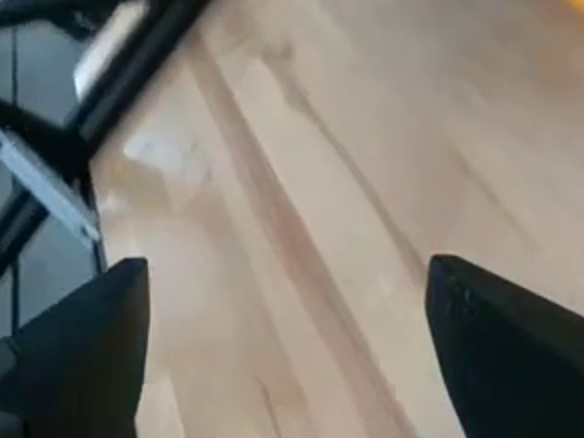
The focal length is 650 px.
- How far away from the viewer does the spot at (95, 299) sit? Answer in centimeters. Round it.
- 9 centimeters
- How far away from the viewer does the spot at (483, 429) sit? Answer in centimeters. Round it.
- 9 centimeters
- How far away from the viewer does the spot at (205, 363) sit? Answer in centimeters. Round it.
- 41 centimeters
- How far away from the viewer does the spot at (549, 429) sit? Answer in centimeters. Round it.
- 8 centimeters
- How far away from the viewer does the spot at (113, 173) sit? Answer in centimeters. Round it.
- 60 centimeters
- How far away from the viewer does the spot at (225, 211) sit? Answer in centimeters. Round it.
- 45 centimeters
